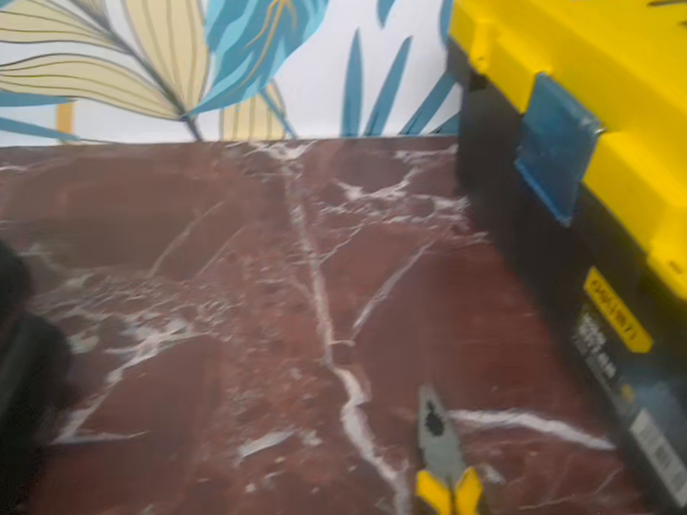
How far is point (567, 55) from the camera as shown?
0.945 feet

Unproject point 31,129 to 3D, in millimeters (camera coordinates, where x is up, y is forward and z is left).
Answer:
(138, 603, 363)

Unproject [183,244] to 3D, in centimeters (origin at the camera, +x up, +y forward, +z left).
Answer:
(1.0, 45.1, 13.9)

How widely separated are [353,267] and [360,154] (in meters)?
0.165

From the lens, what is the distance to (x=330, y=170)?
52.6 centimetres

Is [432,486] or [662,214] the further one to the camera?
[432,486]

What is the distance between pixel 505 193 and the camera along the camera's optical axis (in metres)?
0.385

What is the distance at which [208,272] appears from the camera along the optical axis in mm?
424

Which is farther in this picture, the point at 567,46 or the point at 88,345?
the point at 88,345

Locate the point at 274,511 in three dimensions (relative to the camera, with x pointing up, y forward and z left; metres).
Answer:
(-0.131, 0.284, 0.039)

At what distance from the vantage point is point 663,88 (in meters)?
0.230

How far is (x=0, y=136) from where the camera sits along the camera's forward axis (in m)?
0.608

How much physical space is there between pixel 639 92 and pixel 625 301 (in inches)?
3.77

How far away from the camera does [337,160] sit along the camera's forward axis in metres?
0.539

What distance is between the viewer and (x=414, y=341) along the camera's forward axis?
1.203 ft

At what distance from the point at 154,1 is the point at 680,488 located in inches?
22.15

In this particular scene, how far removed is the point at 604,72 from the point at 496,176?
5.39 inches

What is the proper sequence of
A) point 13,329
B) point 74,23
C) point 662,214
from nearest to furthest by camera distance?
point 662,214 → point 13,329 → point 74,23

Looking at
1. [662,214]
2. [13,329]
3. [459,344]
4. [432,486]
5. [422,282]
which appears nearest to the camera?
[662,214]

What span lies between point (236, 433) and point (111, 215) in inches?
10.33

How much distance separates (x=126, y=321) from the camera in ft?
1.278

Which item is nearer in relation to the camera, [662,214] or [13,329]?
[662,214]

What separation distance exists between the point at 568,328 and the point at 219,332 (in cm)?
23.8
